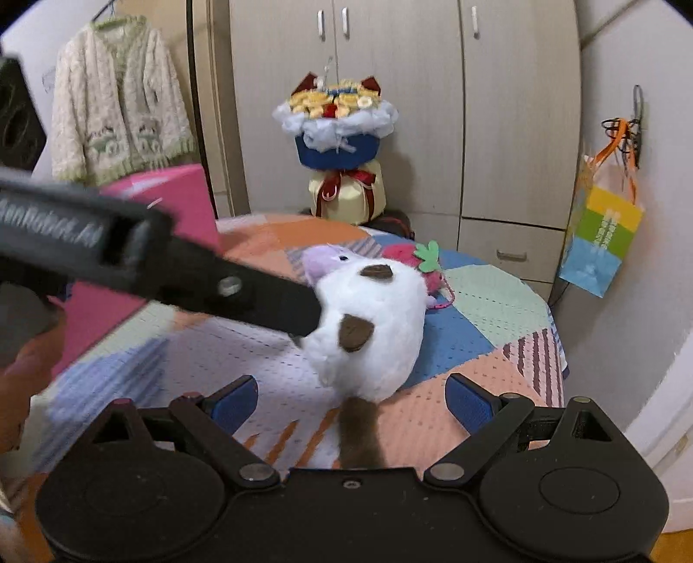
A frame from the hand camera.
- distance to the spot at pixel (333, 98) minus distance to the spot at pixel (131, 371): 0.386 metres.
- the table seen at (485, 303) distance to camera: 0.278 metres.
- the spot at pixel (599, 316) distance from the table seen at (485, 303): 0.516 metres.
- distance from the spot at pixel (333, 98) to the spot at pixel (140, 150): 0.742 metres.
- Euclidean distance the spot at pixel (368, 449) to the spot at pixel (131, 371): 0.194 metres.
